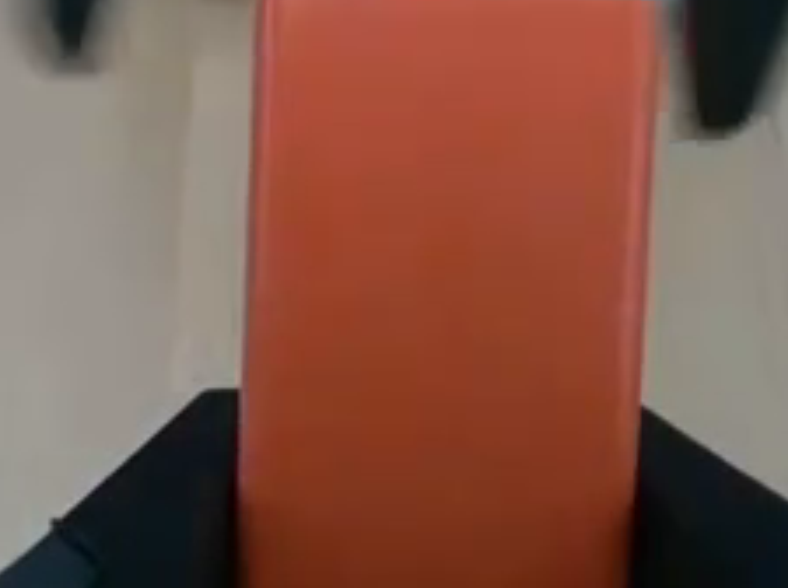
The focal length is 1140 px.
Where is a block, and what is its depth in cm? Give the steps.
Position in the image: (450, 341)
Edge pixels: (244, 387), (640, 406)
Span in pixels = √((640 − 244)² + (406 − 387)²) = 396 px
True span ≈ 3.1 cm
Depth = focal length × true span ÷ span in pixels = 1140 × 3.1 ÷ 396 = 8.9 cm
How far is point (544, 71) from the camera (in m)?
0.09
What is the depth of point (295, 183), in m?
0.09
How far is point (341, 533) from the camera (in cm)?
8.8
